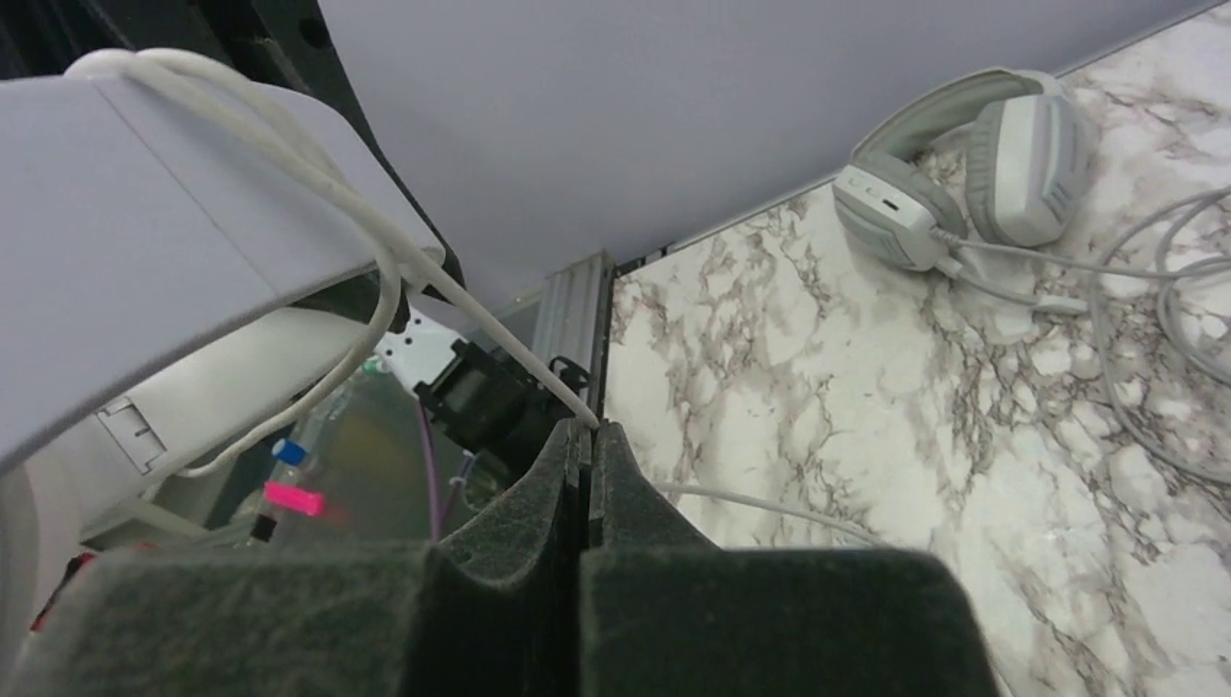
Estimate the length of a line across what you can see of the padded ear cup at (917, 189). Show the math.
True size ~ 9.2 cm
Endpoints: (867, 153), (964, 224)
Size in pixels = sqrt((964 - 867)**2 + (224 - 153)**2) = 120 px
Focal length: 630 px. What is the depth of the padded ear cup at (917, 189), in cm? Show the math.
Distance from the camera = focal length * true size / size in pixels = 630 * 9.2 / 120 = 48.3 cm
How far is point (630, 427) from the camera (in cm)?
58.7
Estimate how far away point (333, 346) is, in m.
0.188
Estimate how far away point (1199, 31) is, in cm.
50.6
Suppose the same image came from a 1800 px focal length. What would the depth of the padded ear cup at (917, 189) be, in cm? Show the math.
Distance from the camera = focal length * true size / size in pixels = 1800 * 9.2 / 120 = 138.0 cm
